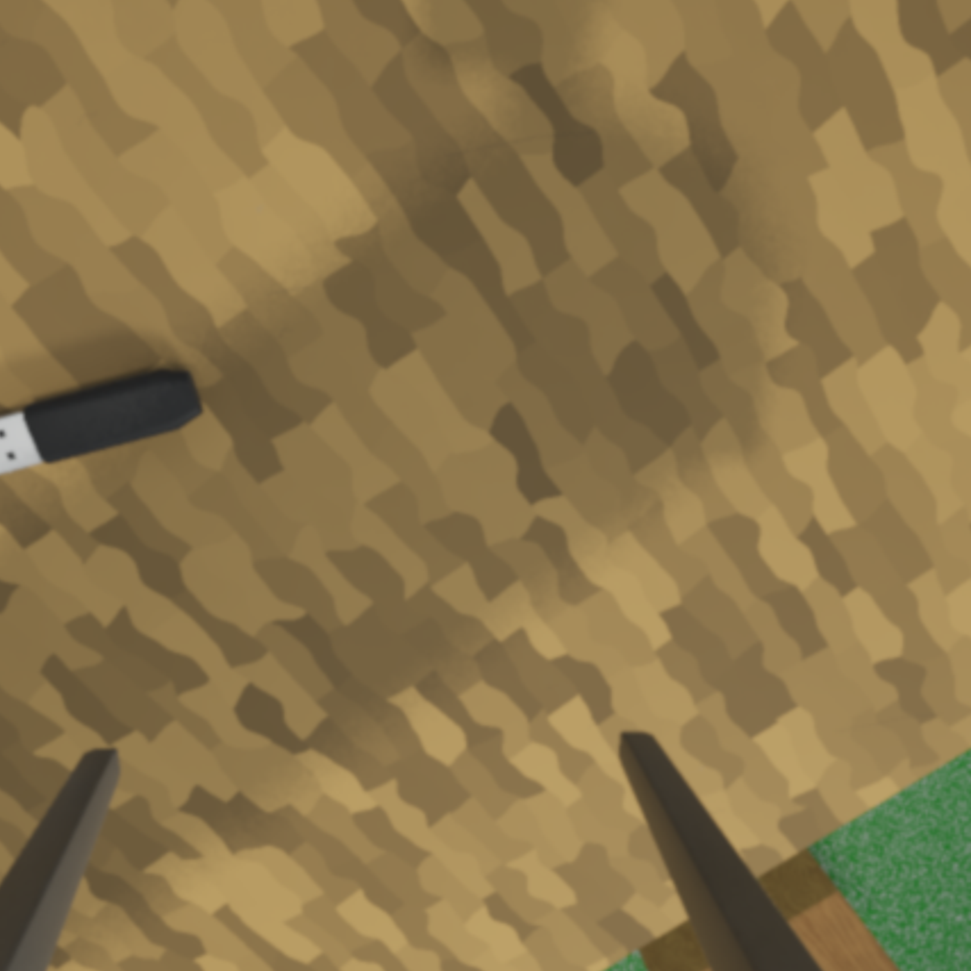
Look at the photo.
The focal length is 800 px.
Operator question: how far should I jog the arm left/right and up/down to center on the USB stick? Use a full sentence.
Relative to where the gripper currently aims, the USB stick lies 60 mm to the left and 34 mm up.
To reach the point at (148, 890), how far do I go left or right, up or down, forward or back? Use a full sentence.
From the current fingertip position, the point at (148, 890) is reached by moving 64 mm to the left, 111 mm down and 83 mm forward.
What forward advance puts the fingertips level with the USB stick? Use a full sentence.
Measured along the approach axis, the fingertips are short of the USB stick by 73 mm.
